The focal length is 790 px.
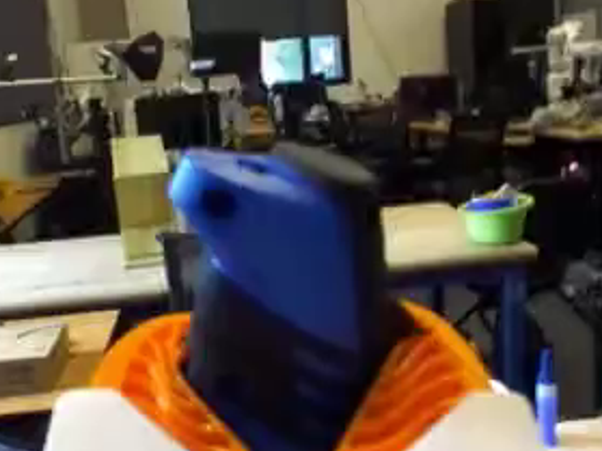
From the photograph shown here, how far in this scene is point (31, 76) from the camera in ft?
15.31

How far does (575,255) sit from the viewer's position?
166.86 inches

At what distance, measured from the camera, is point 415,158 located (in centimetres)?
474.1

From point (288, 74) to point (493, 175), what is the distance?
1.98 m

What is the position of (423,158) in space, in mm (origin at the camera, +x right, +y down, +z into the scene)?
(731, -397, 4752)

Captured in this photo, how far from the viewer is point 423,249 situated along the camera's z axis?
212.3 cm

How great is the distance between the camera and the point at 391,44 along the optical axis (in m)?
6.60

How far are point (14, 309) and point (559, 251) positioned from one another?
300.4 centimetres

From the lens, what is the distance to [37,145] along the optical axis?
479.3 centimetres

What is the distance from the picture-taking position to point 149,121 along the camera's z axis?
4543mm

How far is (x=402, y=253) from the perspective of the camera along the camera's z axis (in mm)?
2085

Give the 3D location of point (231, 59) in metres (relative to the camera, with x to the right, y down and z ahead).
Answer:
(-0.450, -1.076, 5.164)

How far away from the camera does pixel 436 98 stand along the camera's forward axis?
5.58 meters

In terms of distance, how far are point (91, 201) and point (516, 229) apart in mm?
2875

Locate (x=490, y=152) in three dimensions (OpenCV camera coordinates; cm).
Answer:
(110.2, -42.5, 464.4)
